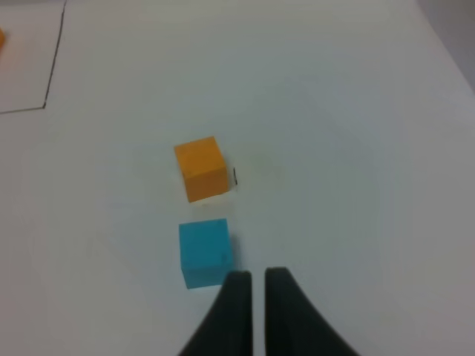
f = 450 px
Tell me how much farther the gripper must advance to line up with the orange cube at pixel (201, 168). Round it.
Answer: About 0.27 meters.
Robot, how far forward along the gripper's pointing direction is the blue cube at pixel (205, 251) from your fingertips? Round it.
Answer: About 0.20 meters.
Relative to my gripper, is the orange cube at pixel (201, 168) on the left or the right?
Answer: Left.
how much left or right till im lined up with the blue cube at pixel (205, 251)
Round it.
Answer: Left by 0.02 meters.
